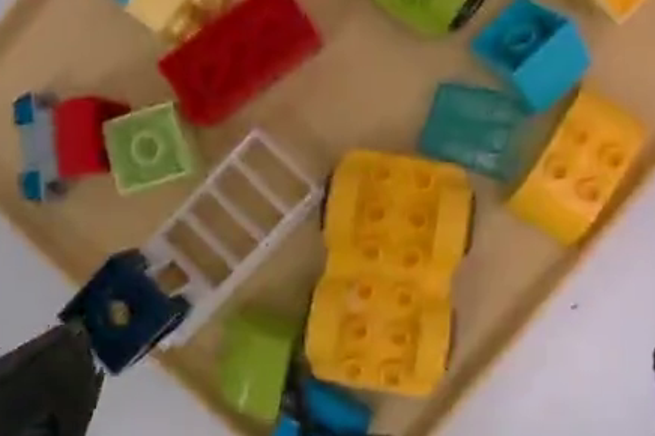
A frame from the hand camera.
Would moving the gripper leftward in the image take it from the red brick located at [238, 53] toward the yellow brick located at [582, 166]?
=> no
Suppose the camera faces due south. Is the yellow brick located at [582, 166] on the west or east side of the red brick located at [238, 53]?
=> west
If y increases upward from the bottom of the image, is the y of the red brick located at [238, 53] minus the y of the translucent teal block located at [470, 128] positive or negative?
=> positive
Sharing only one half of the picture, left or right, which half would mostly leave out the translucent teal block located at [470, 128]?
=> left
